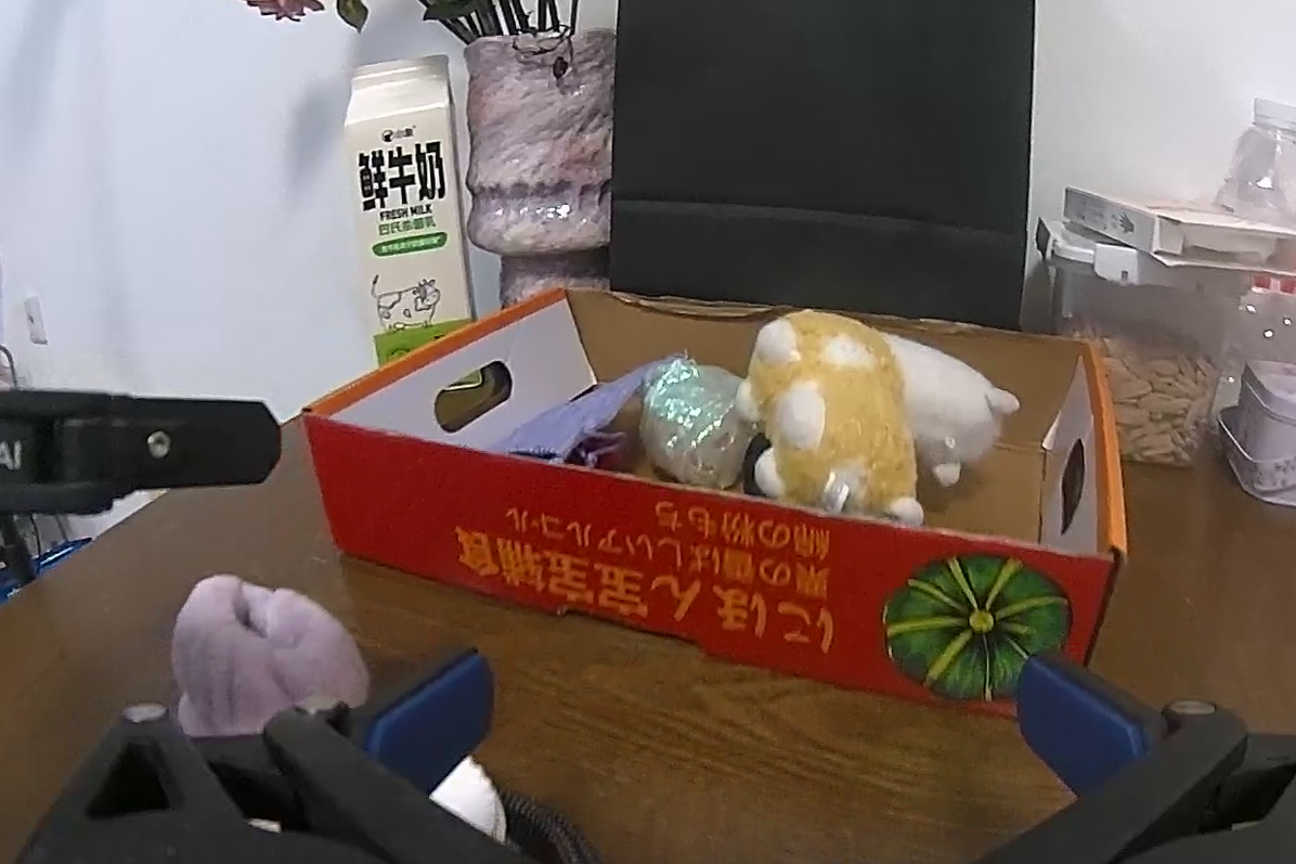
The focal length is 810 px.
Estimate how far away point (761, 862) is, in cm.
20.5
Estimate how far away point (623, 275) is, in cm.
49.2
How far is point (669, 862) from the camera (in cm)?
20.4
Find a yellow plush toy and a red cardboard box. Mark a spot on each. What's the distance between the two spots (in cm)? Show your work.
Yellow plush toy: at (824, 391), depth ~ 28.9 cm
Red cardboard box: at (1011, 563), depth ~ 22.5 cm
Difference across the image ~ 7.4 cm
Depth difference = 28.9 - 22.5 = 6.4 cm
Straight-line distance = sqrt(difference across the image**2 + depth difference**2) = sqrt(7.4**2 + 6.4**2) = 9.8 cm
